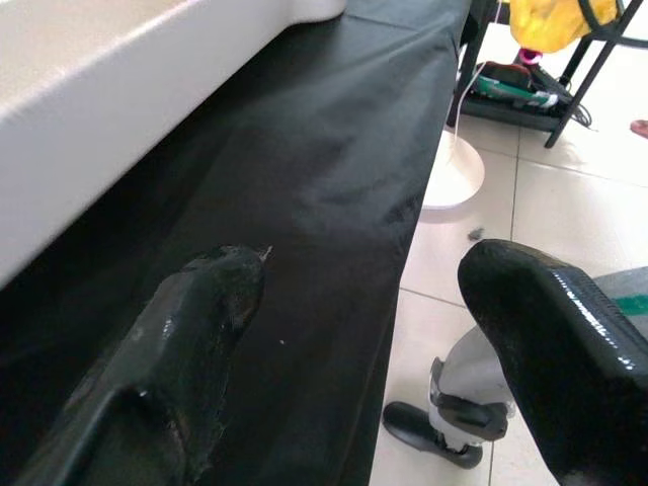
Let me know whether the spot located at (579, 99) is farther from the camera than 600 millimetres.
yes
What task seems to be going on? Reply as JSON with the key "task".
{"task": "unclear; the open gripper is over the edge of a black-covered surface"}
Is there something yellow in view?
Yes, near the top right.
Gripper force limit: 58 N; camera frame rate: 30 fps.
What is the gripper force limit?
The gripper force limit is 58 N.
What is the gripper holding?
Nothing; its jaws are open.
